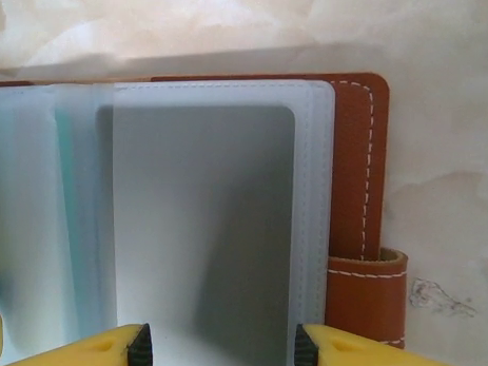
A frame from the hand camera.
what in-plane offset gets the end effector aligned with the grey credit card at (199, 226) in the wrist cam view
In m, please. A rough figure will do. Left 0.01 metres, up 0.02 metres.
Tell me whether the jaws would still fall short of the grey credit card at (199, 226) once pushed 0.04 metres along their axis. No.
